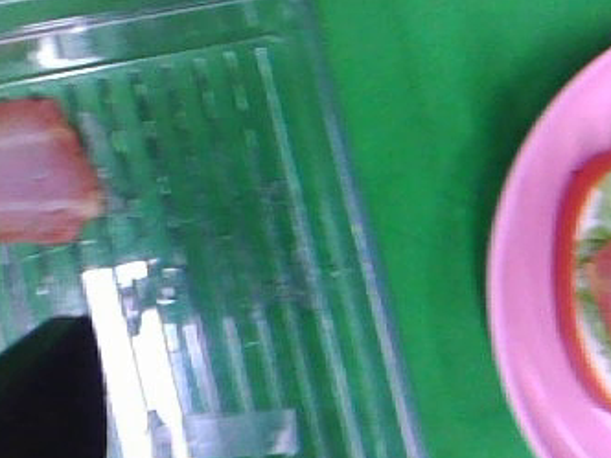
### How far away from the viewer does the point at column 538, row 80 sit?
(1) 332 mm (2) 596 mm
1

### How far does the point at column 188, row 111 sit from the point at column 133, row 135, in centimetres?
2.0 cm

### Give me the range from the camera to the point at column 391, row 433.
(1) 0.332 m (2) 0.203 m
1

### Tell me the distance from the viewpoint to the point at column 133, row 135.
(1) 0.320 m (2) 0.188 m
1

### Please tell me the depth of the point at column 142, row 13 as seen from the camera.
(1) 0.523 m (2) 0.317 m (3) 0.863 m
2

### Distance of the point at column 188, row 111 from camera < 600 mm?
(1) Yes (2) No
1

